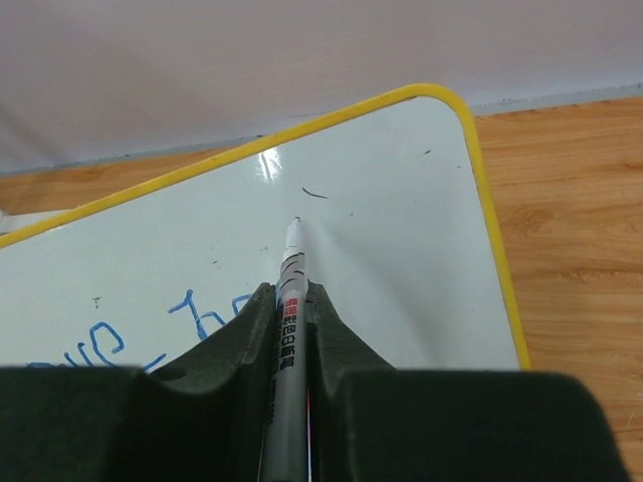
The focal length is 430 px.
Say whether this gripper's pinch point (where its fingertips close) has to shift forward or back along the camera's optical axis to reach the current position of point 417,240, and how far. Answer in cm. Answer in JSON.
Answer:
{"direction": "forward", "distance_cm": 5.7}

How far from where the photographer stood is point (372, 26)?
0.440m

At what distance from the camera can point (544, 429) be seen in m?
0.032

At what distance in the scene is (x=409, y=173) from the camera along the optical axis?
0.195m

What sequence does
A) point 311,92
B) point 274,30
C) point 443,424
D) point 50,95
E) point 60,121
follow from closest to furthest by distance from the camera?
point 443,424, point 274,30, point 311,92, point 50,95, point 60,121

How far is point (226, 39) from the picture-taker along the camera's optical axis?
469 mm

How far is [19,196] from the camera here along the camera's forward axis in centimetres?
67.4

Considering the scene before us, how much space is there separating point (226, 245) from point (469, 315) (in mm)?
126

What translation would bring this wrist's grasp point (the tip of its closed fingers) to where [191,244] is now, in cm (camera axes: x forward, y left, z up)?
(6.6, 5.5, 1.7)

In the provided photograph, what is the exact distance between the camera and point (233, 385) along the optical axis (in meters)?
0.067

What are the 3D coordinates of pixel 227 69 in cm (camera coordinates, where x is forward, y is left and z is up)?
(50.4, 11.1, 20.2)

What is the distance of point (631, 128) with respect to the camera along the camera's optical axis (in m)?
0.424

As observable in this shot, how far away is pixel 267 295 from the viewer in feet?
0.431

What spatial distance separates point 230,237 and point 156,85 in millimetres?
411

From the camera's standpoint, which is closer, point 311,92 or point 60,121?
point 311,92

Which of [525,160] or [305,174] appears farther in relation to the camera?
[525,160]

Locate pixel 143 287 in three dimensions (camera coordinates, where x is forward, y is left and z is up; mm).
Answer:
(225, 94, -25)

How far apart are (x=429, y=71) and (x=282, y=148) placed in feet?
1.139

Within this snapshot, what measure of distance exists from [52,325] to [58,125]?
0.501 meters

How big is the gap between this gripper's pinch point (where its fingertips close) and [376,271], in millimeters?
73

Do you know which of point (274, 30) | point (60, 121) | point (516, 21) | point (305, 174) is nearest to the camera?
point (305, 174)

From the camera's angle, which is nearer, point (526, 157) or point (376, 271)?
point (376, 271)

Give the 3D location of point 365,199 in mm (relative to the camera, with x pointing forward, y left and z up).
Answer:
(201, -20, 19)

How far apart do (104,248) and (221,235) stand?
0.063 meters

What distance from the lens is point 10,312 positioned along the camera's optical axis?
23.5cm

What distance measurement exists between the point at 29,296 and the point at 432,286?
8.47 inches

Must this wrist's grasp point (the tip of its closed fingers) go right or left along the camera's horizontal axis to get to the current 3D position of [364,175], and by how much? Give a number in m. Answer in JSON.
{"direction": "right", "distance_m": 0.029}
